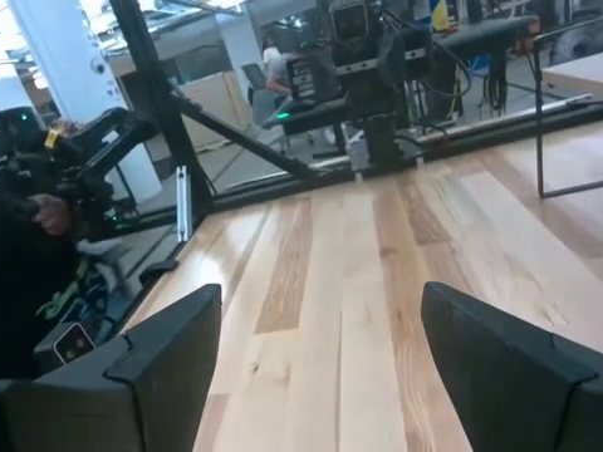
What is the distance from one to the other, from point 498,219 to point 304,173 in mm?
367

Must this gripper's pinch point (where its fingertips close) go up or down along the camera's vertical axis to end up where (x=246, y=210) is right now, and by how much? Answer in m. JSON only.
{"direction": "up", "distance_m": 0.048}

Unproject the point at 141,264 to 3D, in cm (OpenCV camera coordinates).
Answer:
(-26.6, 6.3, 66.2)

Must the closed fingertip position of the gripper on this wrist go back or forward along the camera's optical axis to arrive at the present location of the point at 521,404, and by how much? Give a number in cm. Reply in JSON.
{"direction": "back", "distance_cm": 3.9}

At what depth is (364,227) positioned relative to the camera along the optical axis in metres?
0.558

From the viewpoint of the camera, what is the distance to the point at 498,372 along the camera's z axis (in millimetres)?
77

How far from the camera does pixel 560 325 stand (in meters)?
0.311

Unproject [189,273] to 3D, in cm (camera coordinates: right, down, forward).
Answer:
(-16.2, 6.8, 57.9)

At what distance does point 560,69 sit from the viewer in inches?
16.35

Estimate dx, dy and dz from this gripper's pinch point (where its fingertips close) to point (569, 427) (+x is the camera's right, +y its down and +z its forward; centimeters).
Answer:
(3.3, 1.1, -4.9)

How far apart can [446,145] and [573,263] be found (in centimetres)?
39.3

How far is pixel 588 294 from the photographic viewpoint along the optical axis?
33.3cm

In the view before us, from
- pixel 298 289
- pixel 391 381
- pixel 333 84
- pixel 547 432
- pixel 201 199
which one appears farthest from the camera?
pixel 201 199

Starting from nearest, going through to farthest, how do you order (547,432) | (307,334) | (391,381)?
(547,432), (391,381), (307,334)

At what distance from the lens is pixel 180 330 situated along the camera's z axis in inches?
2.95

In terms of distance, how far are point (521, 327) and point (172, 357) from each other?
6.6cm

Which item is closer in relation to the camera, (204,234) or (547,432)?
(547,432)

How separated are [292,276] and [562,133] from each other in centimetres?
50.6

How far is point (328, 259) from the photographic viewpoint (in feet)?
1.657

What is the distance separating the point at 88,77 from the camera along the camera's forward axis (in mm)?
2891

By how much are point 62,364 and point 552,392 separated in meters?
0.446

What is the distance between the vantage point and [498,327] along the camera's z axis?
8.0cm

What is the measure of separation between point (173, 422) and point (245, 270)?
46.9cm

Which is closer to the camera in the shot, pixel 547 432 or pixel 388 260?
pixel 547 432

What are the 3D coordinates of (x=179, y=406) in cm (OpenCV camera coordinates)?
(-2.3, 3.4, 7.5)

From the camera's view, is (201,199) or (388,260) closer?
(388,260)

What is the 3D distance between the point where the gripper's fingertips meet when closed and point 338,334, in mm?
275
